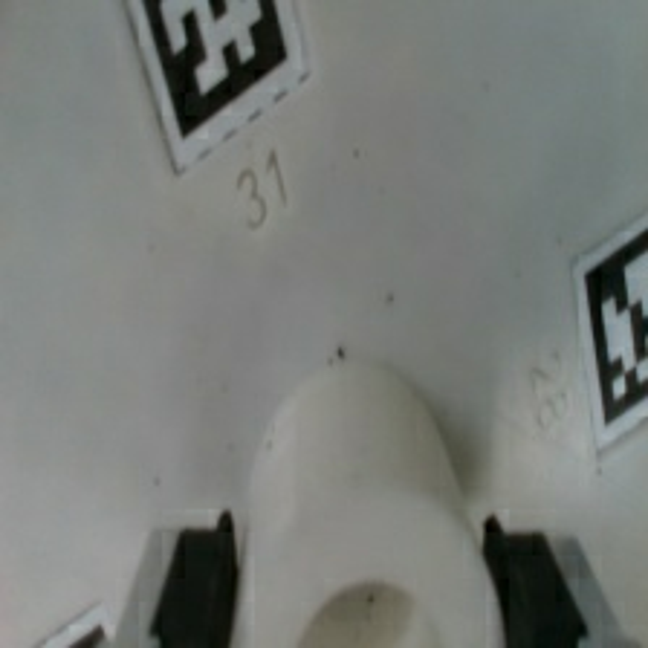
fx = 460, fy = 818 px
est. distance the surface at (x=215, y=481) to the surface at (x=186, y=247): 2.8 cm
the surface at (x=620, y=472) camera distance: 9.9 cm
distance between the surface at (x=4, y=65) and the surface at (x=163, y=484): 5.0 cm
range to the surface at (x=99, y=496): 9.2 cm
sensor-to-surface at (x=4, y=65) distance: 7.7 cm
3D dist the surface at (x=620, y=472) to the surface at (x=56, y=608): 12.1 cm
